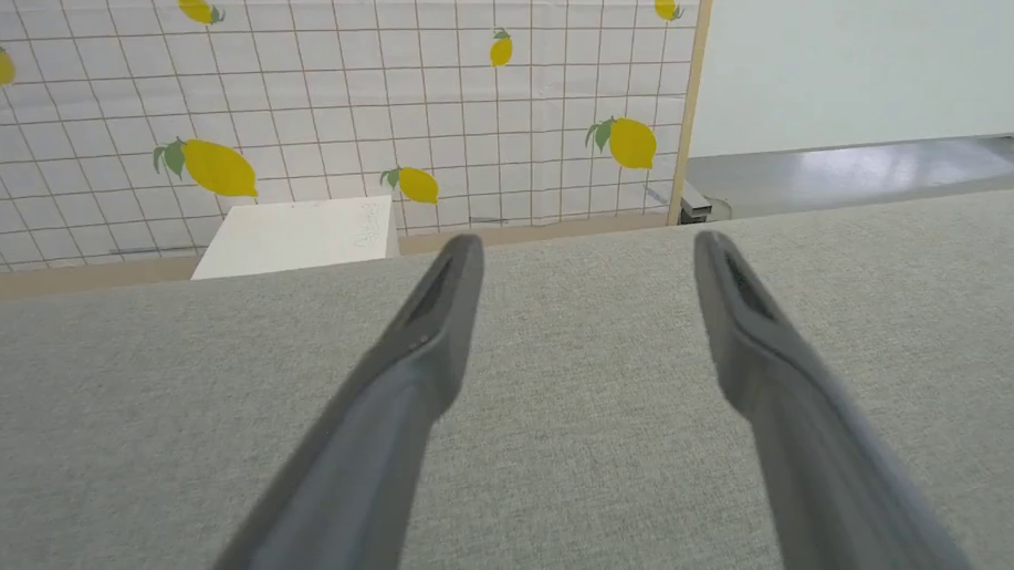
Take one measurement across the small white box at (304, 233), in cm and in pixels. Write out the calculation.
Physical size ~ 23.2 cm
Edge pixels: (211, 243), (392, 224)
Size in the image = sqrt((392 - 211)**2 + (243 - 224)**2) = 182 px
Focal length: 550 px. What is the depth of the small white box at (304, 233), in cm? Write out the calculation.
Distance from the camera = focal length * physical size / size in the image = 550 * 23.2 / 182 = 70.1 cm
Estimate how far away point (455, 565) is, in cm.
17.1
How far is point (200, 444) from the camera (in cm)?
20.9
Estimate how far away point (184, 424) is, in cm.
21.8
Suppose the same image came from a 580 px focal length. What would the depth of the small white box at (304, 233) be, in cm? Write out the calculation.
Distance from the camera = focal length * physical size / size in the image = 580 * 23.2 / 182 = 73.9 cm
